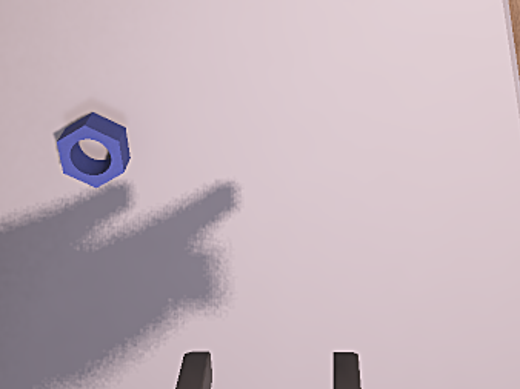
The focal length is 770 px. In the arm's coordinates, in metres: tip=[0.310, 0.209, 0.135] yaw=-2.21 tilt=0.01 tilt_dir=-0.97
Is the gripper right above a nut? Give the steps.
Nut: pixel (86, 163)
Where the gripper would land: (289, 130)
Gap right in the image ≈ -0.065 m
Gap up in the image ≈ -0.010 m
Image right, in the arm's axes = (cos(yaw), sin(yaw)) = (cos(-2.21), sin(-2.21)) = (-0.597, -0.803)
Image up, in the arm's axes = (-sin(yaw), cos(yaw)) = (0.803, -0.597)
Move = gap right × image right + gap up × image up = -0.065 × (-0.597, -0.803) + (-0.010) × (0.803, -0.597) = (0.031, 0.058) m
New position = tip + move = (0.310, 0.209) + (0.031, 0.058) = (0.341, 0.267) m
Distance to move = √(0.031² + 0.058²) = 0.066 m
Lined up (within 0.02 m)? 0.066 ≥ 0.02, so no
